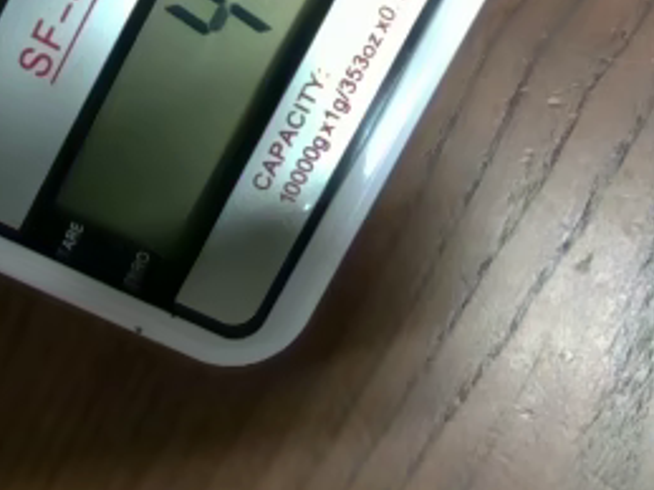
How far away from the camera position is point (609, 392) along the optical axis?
15.6cm

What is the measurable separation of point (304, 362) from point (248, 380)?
10 mm

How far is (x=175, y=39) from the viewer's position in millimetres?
119

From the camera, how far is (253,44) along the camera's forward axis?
0.397ft

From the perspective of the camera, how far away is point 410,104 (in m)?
0.128

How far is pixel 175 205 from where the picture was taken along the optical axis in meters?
0.125

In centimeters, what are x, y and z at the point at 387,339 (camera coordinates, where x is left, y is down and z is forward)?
(-1.1, 1.7, 15.0)

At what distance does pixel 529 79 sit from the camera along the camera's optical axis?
0.470 feet

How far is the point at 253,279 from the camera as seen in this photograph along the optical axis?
5.12 inches

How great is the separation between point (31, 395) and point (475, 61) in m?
0.098

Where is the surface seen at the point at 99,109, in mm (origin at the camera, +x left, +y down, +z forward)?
(33, -20, 119)

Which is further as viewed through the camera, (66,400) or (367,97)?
(66,400)

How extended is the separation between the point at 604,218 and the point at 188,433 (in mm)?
85

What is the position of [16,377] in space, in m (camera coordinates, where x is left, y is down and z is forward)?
(0.055, 0.023, 0.146)

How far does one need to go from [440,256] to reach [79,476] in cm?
7.6

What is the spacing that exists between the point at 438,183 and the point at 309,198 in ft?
0.093

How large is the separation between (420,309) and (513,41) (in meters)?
0.050

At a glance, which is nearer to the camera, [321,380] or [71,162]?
[71,162]

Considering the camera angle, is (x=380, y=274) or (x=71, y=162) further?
(x=380, y=274)

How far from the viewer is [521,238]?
0.488 ft

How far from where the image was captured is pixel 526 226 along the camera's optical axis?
0.148 m
